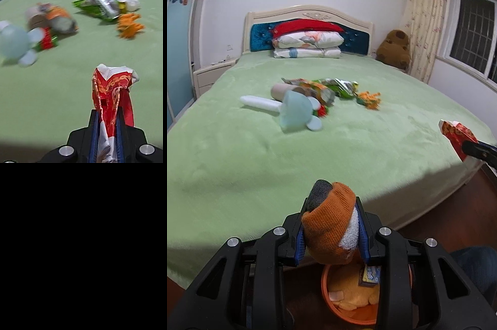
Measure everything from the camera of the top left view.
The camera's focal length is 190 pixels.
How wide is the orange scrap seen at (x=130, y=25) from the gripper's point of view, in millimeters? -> My estimate is 45 mm.
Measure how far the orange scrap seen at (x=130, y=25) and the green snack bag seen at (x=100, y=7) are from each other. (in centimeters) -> 11.5 cm or so.
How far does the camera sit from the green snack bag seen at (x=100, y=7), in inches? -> Somewhere near 16.9 in.
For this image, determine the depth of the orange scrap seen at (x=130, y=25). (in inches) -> About 14.0 in.
